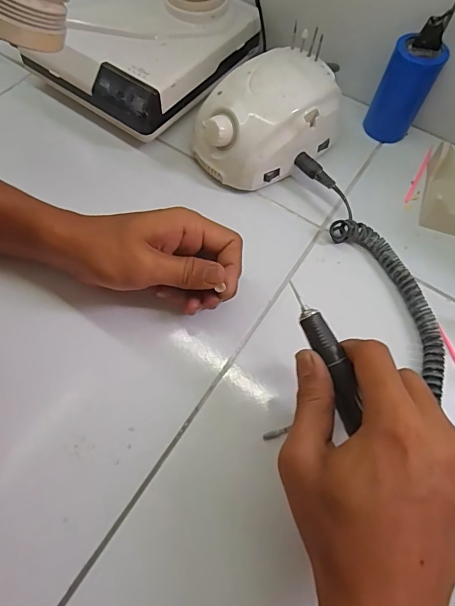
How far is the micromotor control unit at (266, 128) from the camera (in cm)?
43.7
